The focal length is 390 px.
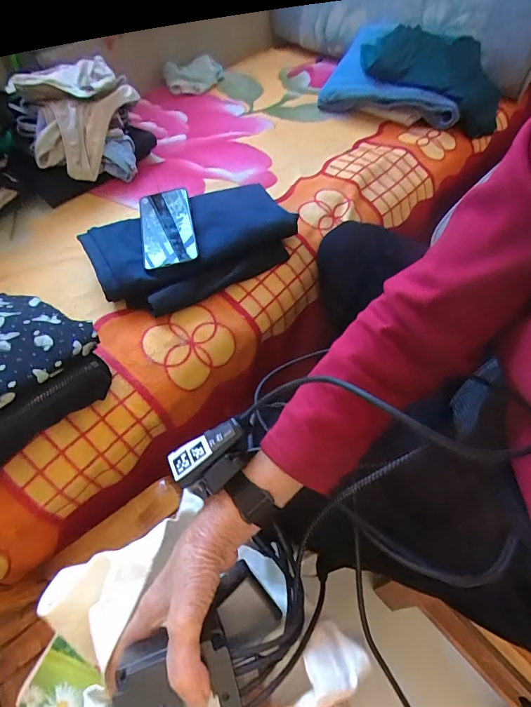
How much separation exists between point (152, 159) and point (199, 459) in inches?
28.13

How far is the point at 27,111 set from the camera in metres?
0.72

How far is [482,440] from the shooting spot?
372 millimetres

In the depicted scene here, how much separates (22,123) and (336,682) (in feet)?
3.08

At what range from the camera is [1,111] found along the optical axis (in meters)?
0.70

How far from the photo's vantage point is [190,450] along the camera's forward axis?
31.0 cm

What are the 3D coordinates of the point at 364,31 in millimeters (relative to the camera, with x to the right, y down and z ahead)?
(220, -713, 865)

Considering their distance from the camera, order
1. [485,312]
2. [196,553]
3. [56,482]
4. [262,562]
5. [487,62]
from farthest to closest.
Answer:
[487,62]
[56,482]
[262,562]
[196,553]
[485,312]

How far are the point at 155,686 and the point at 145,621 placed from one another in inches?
1.85

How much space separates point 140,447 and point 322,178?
0.57m

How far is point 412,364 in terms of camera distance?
299 mm

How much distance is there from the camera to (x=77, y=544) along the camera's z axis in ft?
1.50

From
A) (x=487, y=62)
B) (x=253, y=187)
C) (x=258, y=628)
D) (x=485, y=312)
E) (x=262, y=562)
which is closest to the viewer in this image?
(x=485, y=312)

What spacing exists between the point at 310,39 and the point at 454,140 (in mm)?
500

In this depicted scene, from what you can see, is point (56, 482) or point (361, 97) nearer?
point (56, 482)

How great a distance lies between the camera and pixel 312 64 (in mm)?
1056

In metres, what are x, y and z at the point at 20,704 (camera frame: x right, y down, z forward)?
(-0.236, 0.338, 0.376)

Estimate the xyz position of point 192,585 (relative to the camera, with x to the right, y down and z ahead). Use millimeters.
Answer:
(-51, 163, 275)

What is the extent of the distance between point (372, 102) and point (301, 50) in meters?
0.32

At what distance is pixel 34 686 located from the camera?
38.4 cm

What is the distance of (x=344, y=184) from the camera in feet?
2.35

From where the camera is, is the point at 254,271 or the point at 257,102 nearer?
the point at 254,271

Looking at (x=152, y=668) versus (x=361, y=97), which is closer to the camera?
(x=152, y=668)
